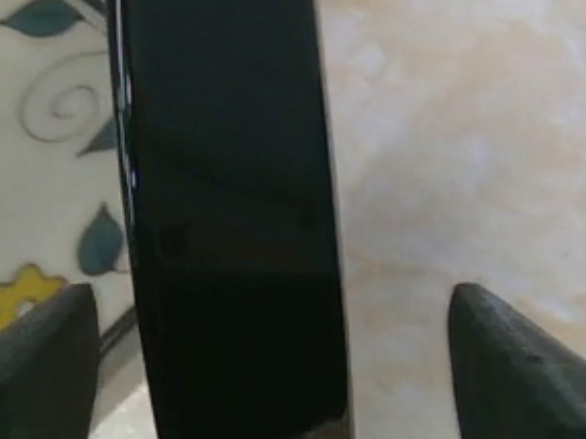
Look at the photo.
Where along the depth axis is the spot at pixel x=266, y=43, counting from the camera? (in centimeters) Just the number.
10.7
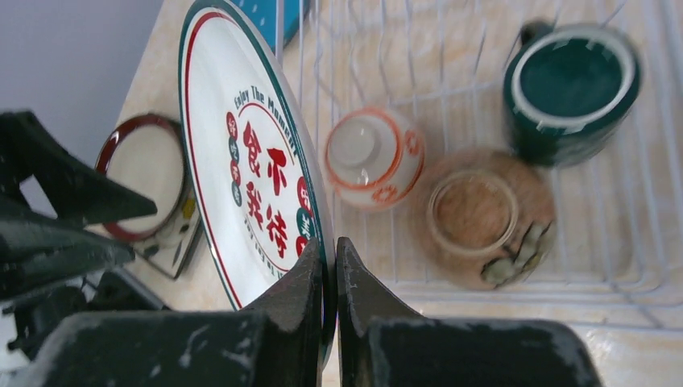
Where along the depth axis is the spot at pixel x=80, y=306, counting from the camera? (in centimeters) Just the number.
45.7
